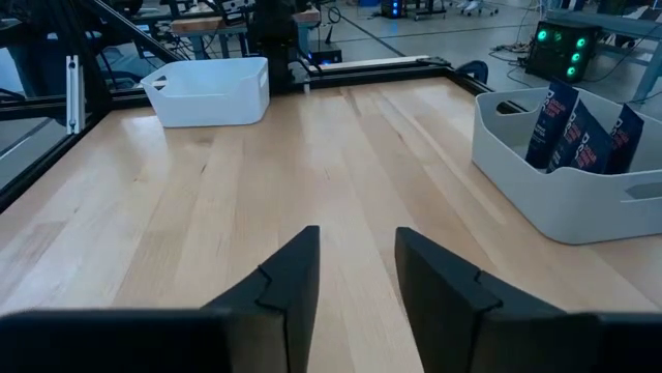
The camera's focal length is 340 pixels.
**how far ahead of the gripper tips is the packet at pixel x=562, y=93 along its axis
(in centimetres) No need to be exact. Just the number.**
28

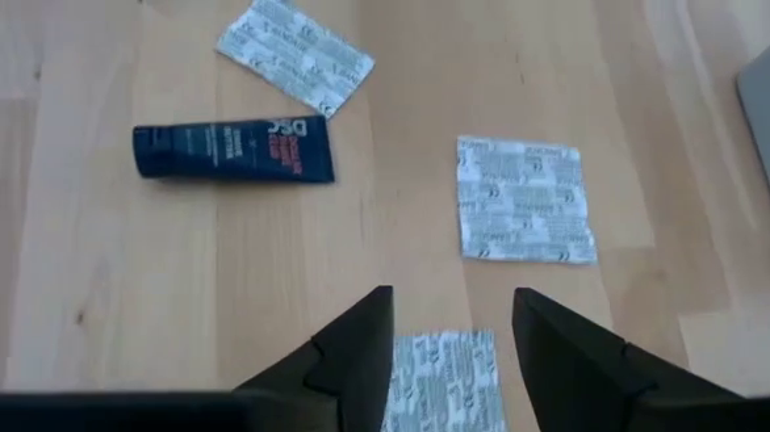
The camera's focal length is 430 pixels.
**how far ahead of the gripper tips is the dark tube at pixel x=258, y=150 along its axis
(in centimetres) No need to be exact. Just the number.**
15

